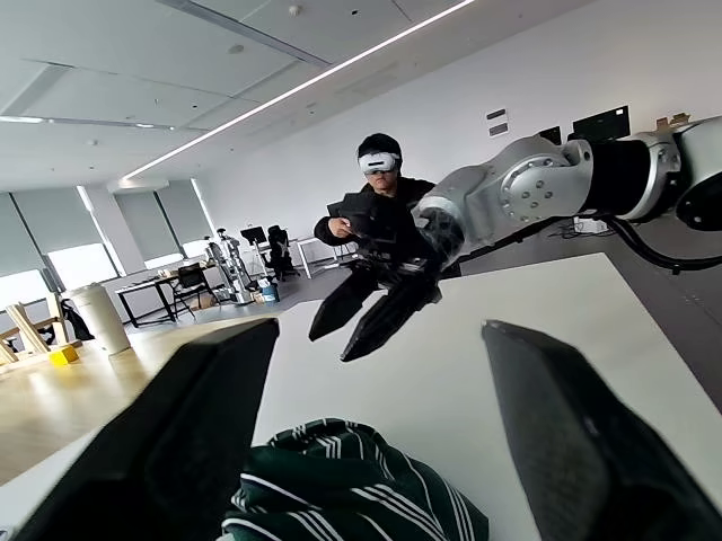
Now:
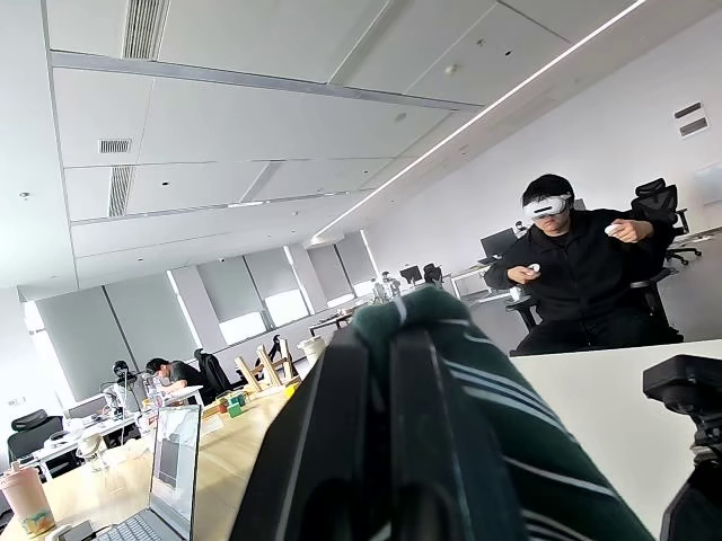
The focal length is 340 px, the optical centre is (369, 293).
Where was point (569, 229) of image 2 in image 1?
[395, 192]
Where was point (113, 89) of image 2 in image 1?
out of view
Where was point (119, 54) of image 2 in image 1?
out of view
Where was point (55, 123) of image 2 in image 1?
out of view
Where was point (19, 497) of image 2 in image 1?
out of view
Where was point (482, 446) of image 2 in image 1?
on the gripper
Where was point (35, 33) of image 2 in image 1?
out of view
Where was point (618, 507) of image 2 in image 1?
on the gripper
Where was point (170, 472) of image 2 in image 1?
out of view
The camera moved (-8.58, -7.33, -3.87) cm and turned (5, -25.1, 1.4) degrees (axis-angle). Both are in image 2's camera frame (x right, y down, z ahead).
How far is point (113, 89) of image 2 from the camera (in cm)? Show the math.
Same point in image 1: out of view, so can't triangulate
Depth ≈ 192.9 cm
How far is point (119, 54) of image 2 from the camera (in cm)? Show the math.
Same point in image 1: out of view, so can't triangulate
Depth ≈ 175.2 cm
